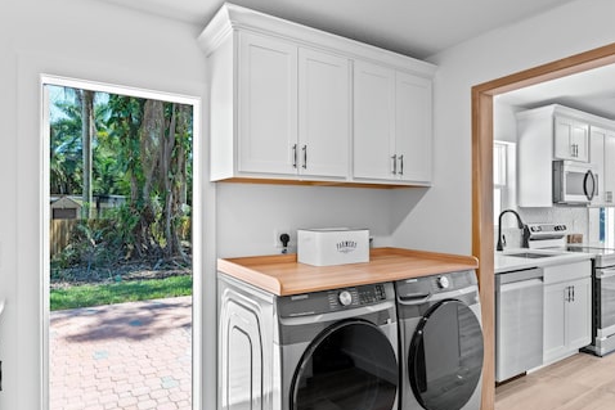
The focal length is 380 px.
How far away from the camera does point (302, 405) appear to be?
164 centimetres

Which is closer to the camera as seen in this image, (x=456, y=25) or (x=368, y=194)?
(x=456, y=25)

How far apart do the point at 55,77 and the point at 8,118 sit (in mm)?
301

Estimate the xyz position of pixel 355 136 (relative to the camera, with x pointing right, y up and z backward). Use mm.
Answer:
(292, 427, -2401)

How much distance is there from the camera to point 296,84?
7.03ft

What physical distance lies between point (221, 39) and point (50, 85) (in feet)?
3.06

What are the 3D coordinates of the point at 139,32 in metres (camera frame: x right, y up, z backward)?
(-0.93, 0.95, -2.00)

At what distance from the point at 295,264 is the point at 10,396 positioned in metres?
1.61

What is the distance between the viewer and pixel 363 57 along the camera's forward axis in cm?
242

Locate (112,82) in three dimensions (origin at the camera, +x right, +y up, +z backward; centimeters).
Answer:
(-104, 65, -190)

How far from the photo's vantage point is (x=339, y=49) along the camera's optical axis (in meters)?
2.30

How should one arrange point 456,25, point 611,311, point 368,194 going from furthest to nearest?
point 611,311 > point 368,194 > point 456,25

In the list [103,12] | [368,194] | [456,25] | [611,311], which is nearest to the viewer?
[103,12]

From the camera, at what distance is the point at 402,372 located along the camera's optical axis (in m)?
2.00

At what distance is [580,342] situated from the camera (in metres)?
3.60

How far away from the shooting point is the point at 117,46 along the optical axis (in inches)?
76.3

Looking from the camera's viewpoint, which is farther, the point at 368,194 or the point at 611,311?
the point at 611,311

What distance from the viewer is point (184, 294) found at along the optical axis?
2.37 m

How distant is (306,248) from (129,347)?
130 centimetres

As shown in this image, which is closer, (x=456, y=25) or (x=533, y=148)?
(x=456, y=25)

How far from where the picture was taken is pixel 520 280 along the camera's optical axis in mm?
3038

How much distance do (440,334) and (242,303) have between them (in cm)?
111

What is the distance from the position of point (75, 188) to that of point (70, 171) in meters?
0.10
